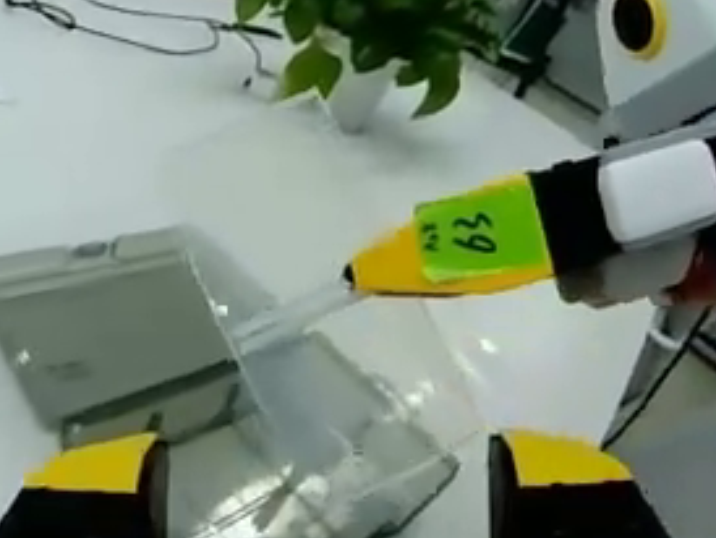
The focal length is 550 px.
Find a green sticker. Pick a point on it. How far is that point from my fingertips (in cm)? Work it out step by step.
Where the fingertips would meet: pixel (338, 456), depth: about 11.6 cm
Green sticker: pixel (476, 233), depth: about 12.6 cm
Forward = object depth - fingertip depth = 12.6 - 11.6 = 1.0 cm
Right of the fingertips: about 3.3 cm
Down from the fingertips: about -5.0 cm
Total distance = sqrt(forward^2 + right^2 + down^2) = sqrt(1.0^2 + 3.3^2 + (-5.0)^2) = 6.1 cm
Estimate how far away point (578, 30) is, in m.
4.945
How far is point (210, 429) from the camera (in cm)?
27.0
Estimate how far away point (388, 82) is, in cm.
76.6
